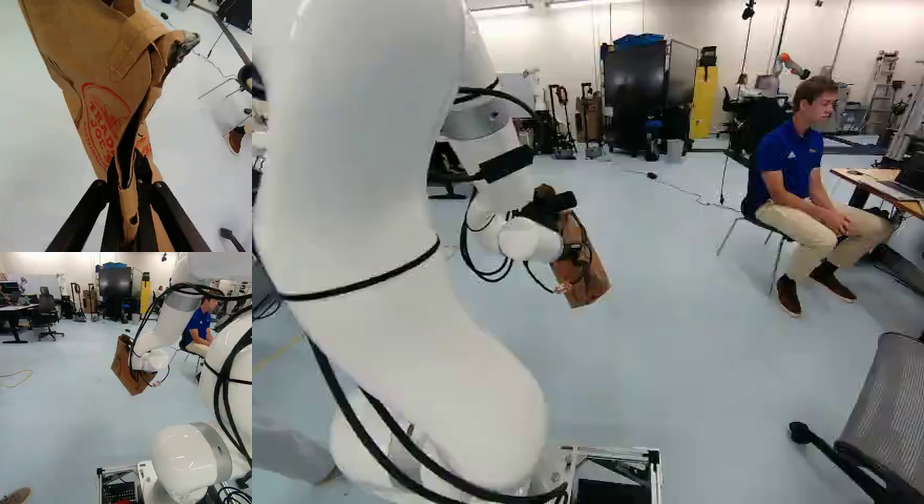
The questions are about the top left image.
Pixel column 215, row 27 sits 3.29 m from the camera.
The range from the camera to pixel column 241, row 137 is 1.24 m.
The direct distance between pixel column 215, row 27 and pixel column 37, row 216 works out to 5.03 m.
Measured from the camera, the farther of pixel column 170, row 77 and pixel column 216, row 229 is pixel column 170, row 77.
